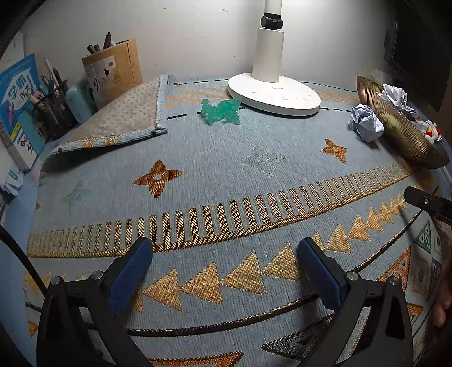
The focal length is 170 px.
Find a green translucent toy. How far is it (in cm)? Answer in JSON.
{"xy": [221, 111], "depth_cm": 19.5}
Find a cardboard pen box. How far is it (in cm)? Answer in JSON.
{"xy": [113, 71], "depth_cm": 16.8}
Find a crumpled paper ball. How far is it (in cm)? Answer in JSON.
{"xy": [366, 122], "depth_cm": 16.8}
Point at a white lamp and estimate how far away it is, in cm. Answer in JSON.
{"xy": [271, 76], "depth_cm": 24.8}
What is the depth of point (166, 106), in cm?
23.1
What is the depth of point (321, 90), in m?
0.302
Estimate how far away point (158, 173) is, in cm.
15.2
